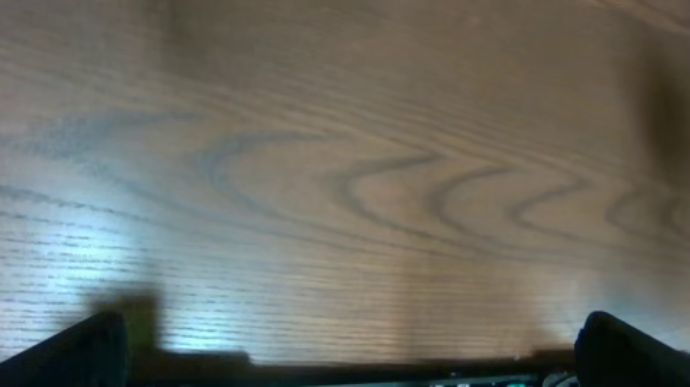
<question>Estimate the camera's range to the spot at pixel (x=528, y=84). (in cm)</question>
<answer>45.3</answer>
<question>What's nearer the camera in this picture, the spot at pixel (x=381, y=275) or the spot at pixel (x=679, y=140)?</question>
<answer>spot at pixel (x=381, y=275)</answer>
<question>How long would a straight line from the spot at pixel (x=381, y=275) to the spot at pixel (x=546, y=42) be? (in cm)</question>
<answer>27.9</answer>
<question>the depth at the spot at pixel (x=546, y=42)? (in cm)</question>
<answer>45.3</answer>
